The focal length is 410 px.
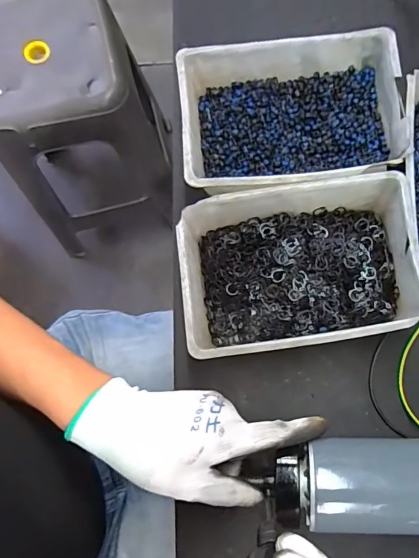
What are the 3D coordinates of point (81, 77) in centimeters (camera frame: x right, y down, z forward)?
(-23.3, -36.7, 88.8)

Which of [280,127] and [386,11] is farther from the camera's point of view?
[386,11]

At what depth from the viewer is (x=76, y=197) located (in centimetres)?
149.5

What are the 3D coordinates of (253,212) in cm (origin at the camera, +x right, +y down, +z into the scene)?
(4.3, -5.9, 39.7)

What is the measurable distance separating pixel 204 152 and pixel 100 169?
1.043 meters

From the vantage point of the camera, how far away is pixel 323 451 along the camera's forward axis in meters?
0.300

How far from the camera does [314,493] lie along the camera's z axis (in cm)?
28.4

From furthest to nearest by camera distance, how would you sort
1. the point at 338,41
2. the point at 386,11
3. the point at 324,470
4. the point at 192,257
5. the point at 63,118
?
the point at 63,118 > the point at 386,11 > the point at 338,41 > the point at 192,257 > the point at 324,470

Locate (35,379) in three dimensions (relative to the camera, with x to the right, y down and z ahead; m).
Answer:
(-0.128, 0.077, 0.318)

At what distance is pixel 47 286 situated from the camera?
1.354m

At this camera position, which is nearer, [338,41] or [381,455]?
[381,455]

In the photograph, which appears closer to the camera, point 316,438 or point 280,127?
point 316,438

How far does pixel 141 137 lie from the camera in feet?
4.344

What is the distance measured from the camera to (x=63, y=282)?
4.456 ft

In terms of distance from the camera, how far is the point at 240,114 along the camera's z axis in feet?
1.466

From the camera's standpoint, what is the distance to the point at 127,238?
1.318 meters

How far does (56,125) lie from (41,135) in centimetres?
3.9

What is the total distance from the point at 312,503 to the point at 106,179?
1311 millimetres

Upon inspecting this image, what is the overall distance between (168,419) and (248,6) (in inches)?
20.16

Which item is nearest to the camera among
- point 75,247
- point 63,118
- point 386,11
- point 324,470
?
point 324,470

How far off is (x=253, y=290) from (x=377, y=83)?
9.45 inches

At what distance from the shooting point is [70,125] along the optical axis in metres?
0.888

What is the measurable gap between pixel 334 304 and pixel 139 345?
0.277m
